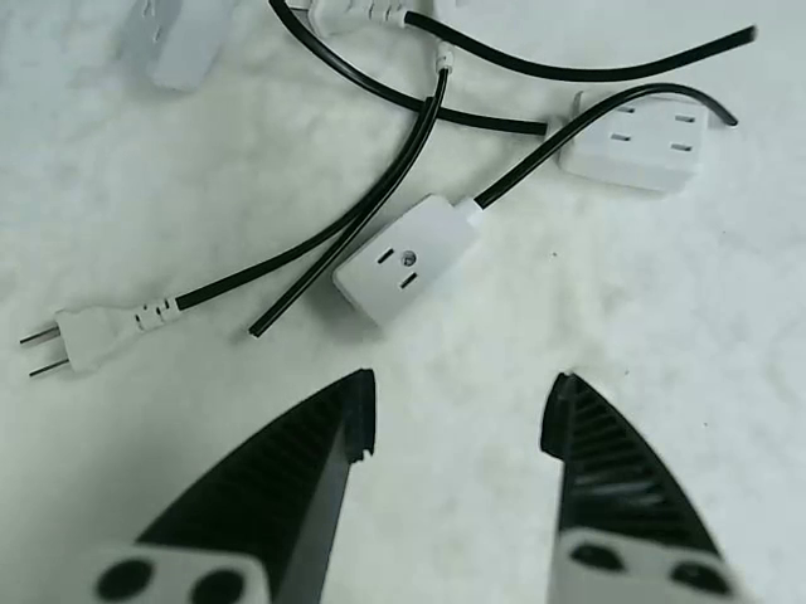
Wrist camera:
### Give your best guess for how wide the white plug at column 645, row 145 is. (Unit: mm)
Approximately 41mm.

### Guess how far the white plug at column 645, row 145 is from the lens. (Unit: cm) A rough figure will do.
Maybe 21cm.

